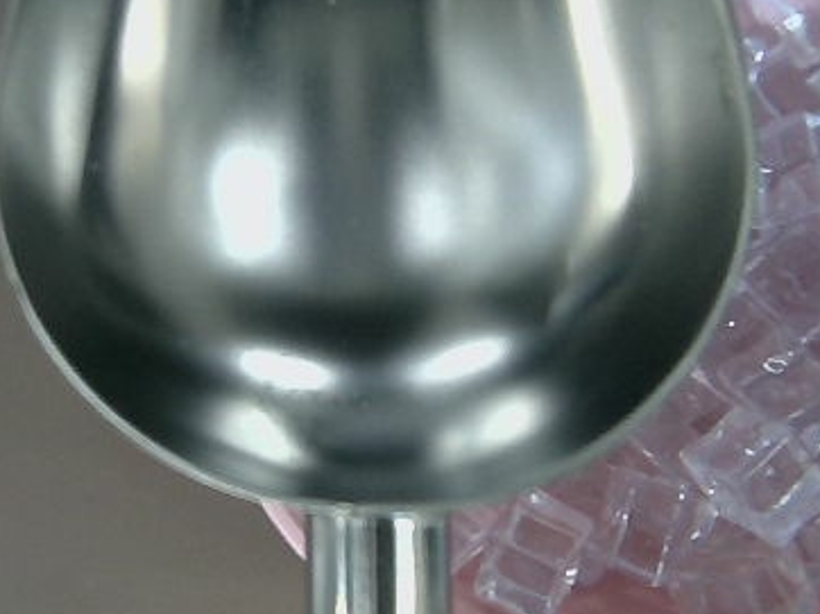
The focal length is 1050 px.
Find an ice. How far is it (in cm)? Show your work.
Pixel: (531, 560)
Edges: (507, 609), (560, 504)
Apparent span = √((560 − 507)² + (609 − 504)²) = 118 px
Real span ≈ 2.9 cm
Depth = focal length × real span ÷ apparent span = 1050 × 2.9 ÷ 118 = 25.8 cm
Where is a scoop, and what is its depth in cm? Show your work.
Pixel: (368, 137)
Edges: (41, 338), (698, 338)
Apparent span = 698 − 41 = 657 px
Real span ≈ 8.2 cm
Depth = focal length × real span ÷ apparent span = 1050 × 8.2 ÷ 657 = 13.1 cm
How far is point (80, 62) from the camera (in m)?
0.144
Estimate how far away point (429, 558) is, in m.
0.119
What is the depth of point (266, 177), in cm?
14.3
